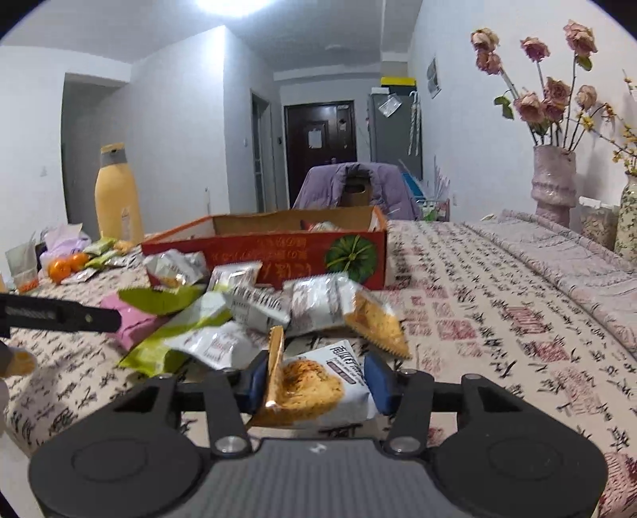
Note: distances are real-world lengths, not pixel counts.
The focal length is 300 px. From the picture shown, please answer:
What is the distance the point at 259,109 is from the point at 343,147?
1.519 m

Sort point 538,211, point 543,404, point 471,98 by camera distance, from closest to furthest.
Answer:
point 543,404
point 538,211
point 471,98

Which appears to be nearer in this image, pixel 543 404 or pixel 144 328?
pixel 543 404

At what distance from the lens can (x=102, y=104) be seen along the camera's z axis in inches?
96.80

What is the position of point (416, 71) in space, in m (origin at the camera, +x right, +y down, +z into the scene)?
(1.034, -2.310, 2.410)

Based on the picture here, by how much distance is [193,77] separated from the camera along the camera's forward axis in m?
2.310

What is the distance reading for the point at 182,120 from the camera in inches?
98.59

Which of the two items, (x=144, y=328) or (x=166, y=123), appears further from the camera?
(x=166, y=123)

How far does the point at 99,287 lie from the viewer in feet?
1.343

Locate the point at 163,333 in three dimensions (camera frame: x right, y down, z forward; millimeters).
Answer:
(-130, 38, 220)

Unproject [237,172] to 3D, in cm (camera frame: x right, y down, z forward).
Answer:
(-88.6, -124.5, 295.2)

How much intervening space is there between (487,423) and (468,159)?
1.816m

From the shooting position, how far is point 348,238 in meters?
0.314

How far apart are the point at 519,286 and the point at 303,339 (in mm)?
281

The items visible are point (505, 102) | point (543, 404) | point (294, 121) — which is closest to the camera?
point (543, 404)

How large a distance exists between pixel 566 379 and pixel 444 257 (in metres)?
0.303

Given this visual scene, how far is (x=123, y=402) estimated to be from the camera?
66 mm

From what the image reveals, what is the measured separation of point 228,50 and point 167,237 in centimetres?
318.4

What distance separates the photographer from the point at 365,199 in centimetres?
128.6

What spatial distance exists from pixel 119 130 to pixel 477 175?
12.160 ft

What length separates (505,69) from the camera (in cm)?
77.2

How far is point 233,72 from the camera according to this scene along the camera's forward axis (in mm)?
2502

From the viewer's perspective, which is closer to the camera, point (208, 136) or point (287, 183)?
point (208, 136)
